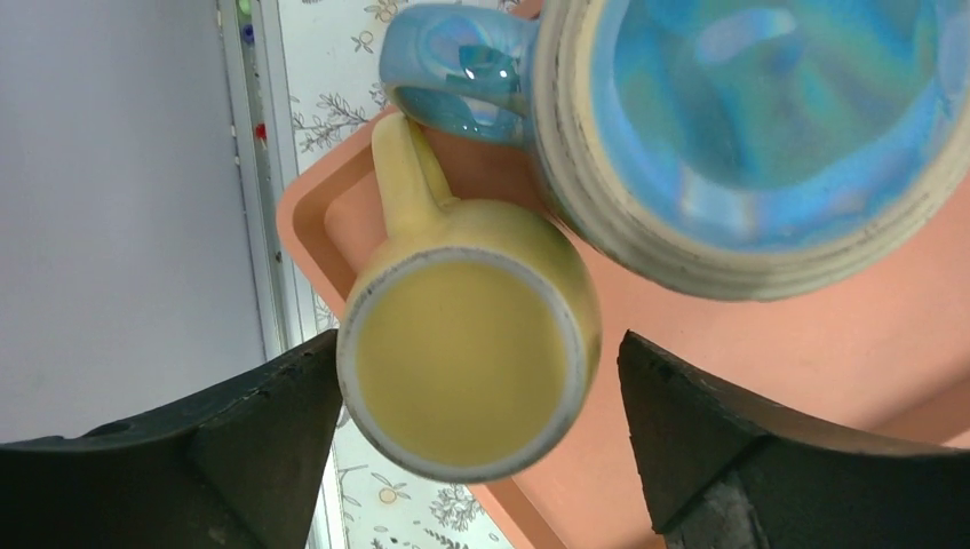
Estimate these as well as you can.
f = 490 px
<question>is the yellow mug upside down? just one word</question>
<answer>yes</answer>
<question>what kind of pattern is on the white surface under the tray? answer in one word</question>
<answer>floral</answer>
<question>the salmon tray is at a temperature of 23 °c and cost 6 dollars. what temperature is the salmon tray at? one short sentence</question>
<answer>the salmon tray is at 23 °c.</answer>
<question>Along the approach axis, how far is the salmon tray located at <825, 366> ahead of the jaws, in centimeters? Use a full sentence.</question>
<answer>Projected onto the approach axis, the distance from the fingertips to the salmon tray located at <825, 366> comes to 2.1 cm.</answer>
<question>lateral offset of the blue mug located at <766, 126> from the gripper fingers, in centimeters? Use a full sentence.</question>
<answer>The left/right gap between the gripper fingers and the blue mug located at <766, 126> measures 5.2 cm to the right.</answer>
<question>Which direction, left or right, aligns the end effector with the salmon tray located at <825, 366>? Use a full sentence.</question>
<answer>Relative to my fingers, the salmon tray located at <825, 366> is on my right.</answer>
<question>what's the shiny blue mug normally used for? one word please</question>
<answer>drinking</answer>
